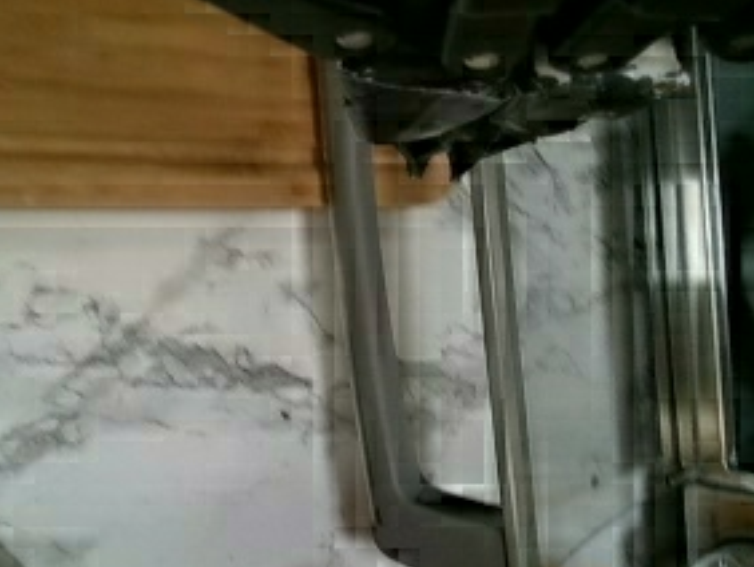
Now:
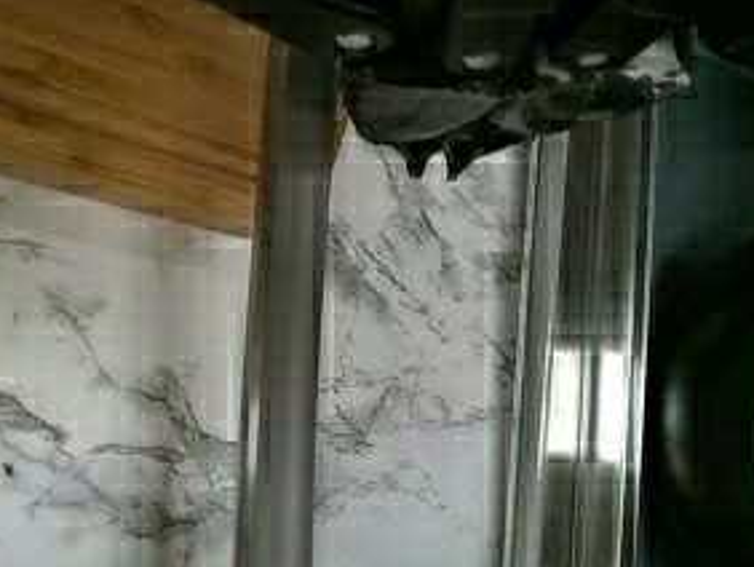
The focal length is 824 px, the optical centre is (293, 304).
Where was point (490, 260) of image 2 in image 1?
[589, 174]
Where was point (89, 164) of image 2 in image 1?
[303, 190]
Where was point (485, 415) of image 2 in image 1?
[601, 297]
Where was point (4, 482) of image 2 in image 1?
[283, 424]
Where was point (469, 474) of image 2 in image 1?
[597, 346]
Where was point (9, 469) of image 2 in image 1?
[284, 414]
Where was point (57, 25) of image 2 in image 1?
[263, 94]
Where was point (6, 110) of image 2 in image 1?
[244, 169]
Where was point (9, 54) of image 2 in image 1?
[237, 127]
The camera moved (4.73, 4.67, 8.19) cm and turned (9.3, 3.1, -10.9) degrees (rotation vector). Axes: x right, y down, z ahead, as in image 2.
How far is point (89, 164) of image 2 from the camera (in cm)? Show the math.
Match in image 1: (303, 190)
Lens distortion: small
Without the rotation = (303, 190) rotated by (-9.3, -3.1, 10.9) degrees = (267, 323)
Parallax in x = 267 − 89 = 178 px
Pixels from centre = 267 − 293 = -26 px
Depth = (focal length × move right − pixels from centre × move ahead) / parallax = (824 × 4.73 − (-26) × 8.19) / 178 = (3897.52 − (-212.94)) / 178 = 4110.46 / 178 = 23.1 cm
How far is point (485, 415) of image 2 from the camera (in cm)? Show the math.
Match in image 1: (601, 297)
Lens distortion: small
Without the rotation = (601, 297) rotated by (-9.3, -3.1, 10.9) degrees = (539, 484)
Parallax in y = 484 − 415 = 69 px
Pixels from centre = 484 − 304 = 180 px
Depth = (focal length × move down − pixels from centre × move ahead) / parallax = (824 × 4.67 − 180 × 8.19) / 69 = (3848.08 − 1474.2) / 69 = 2373.88 / 69 = 34.4 cm
